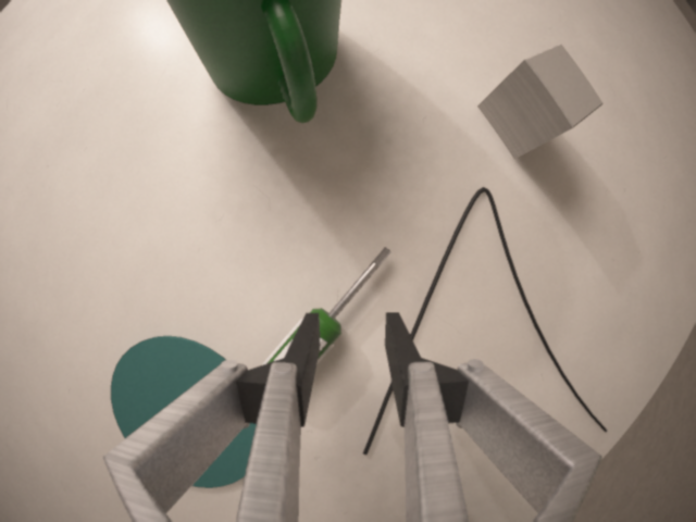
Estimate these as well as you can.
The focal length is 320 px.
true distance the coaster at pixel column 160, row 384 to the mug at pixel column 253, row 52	7.0 inches
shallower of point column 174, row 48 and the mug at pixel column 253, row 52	the mug at pixel column 253, row 52
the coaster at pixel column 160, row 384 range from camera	6.0 inches
